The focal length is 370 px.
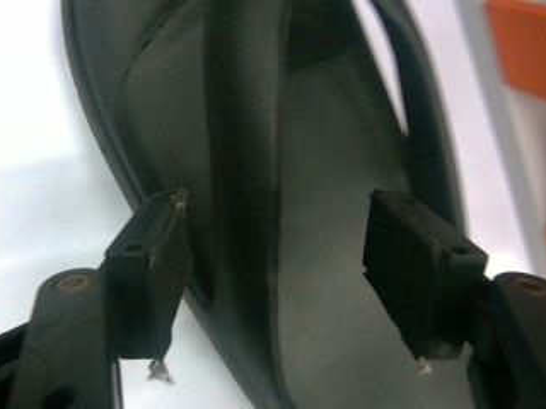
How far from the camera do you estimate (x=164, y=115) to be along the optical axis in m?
0.146

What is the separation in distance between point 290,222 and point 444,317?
0.092 m

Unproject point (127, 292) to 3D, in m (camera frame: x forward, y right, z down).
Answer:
(0.071, -0.029, 0.017)

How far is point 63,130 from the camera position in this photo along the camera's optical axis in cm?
14.7

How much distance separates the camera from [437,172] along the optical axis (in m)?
0.175

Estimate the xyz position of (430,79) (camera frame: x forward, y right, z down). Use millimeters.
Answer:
(171, 70, -56)

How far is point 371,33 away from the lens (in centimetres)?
16.7

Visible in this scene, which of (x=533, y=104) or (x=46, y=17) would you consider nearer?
(x=46, y=17)

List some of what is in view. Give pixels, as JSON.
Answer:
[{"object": "strap", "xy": [241, 154]}]

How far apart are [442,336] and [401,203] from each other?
0.033 m

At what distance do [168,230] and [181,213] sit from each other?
0.012 m

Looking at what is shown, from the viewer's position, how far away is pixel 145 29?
14.0cm

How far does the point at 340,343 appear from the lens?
171 mm

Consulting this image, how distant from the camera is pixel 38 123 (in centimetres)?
14.5

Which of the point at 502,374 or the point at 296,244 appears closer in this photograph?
the point at 502,374

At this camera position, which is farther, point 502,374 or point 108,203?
point 108,203

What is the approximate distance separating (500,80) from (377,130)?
0.185ft

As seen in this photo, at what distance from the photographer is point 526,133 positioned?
0.569 feet
